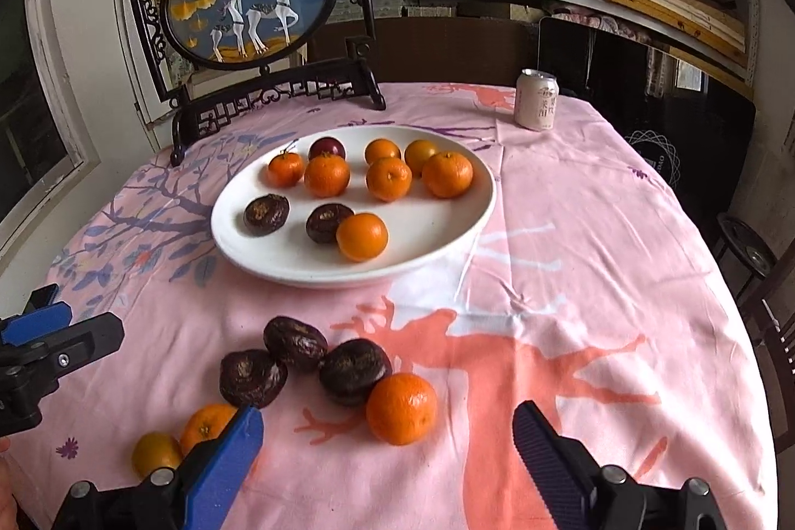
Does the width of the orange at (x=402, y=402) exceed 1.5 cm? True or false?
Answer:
true
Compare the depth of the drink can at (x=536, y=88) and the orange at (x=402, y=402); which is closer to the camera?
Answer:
the orange
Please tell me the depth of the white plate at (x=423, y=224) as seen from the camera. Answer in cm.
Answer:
27.7 cm
